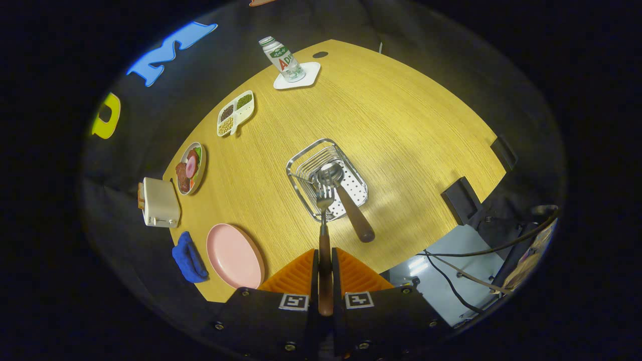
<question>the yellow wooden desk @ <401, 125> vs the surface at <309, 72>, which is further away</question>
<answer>surface at <309, 72></answer>
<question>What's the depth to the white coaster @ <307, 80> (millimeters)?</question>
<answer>345</answer>
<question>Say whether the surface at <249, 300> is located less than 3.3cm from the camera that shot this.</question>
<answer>No</answer>
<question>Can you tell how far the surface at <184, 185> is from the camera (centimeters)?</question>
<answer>38.7</answer>
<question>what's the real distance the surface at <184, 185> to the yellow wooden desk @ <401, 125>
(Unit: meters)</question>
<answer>0.620</answer>
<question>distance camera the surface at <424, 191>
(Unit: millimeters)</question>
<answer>217</answer>
